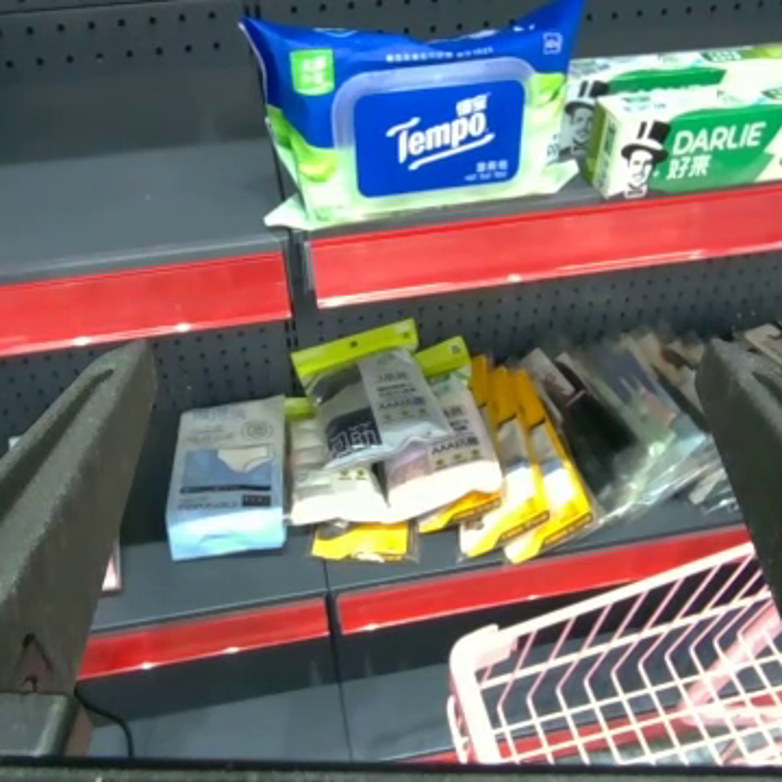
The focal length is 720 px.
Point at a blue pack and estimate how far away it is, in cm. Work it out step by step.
Pixel: (415, 122)
Edge pixels: (269, 123), (562, 106)
Size in the image = √((562 - 269)² + (123 - 106)²) = 293 px
Actual size ≈ 16.6 cm
Depth = focal length · actual size / size in the image = 720 · 16.6 / 293 = 40.8 cm
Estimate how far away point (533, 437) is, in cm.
82.8
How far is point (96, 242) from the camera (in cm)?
41.9
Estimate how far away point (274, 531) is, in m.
0.742
